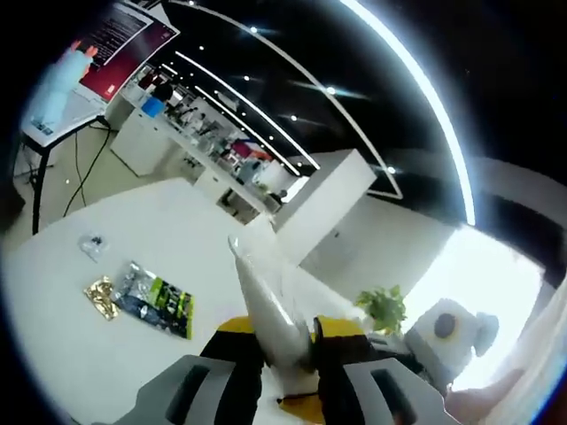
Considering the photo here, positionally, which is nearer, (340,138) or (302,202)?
(302,202)

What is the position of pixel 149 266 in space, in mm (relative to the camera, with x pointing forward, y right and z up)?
(300, -296, -71)

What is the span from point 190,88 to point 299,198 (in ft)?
15.946

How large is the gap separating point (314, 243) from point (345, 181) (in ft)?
3.736

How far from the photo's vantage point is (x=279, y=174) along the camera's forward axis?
4.874m

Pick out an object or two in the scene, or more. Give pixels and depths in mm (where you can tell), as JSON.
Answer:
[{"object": "small clear scrap", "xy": [92, 244]}, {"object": "potted plant", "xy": [381, 306], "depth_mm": 979}, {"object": "gold wrapper", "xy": [102, 297]}, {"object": "white table", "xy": [97, 355]}]

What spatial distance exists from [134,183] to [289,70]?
2853mm

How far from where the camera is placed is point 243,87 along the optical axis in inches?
134.09

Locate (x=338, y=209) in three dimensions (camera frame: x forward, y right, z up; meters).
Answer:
(2.987, 0.754, 0.360)

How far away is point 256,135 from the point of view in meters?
4.770

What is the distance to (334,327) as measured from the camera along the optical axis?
89mm

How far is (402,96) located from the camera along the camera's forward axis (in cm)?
148.3

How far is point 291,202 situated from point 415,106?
241.2 cm

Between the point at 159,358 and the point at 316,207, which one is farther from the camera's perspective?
the point at 316,207

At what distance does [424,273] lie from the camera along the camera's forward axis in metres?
2.090

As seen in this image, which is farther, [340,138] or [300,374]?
[340,138]

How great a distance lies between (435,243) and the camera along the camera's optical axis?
220.0 cm

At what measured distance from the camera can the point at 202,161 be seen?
7.144 ft
